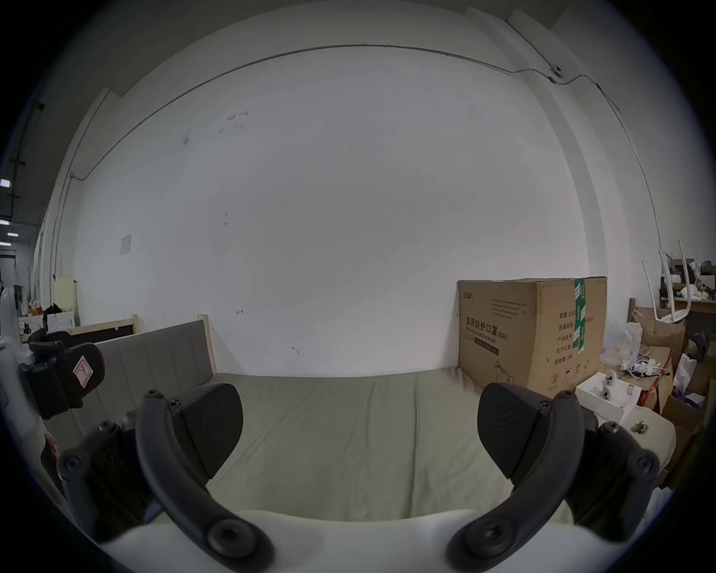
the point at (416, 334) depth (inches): 44
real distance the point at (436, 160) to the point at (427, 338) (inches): 41
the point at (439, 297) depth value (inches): 44
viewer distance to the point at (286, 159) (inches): 43
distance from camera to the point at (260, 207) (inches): 44
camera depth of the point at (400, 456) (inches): 19
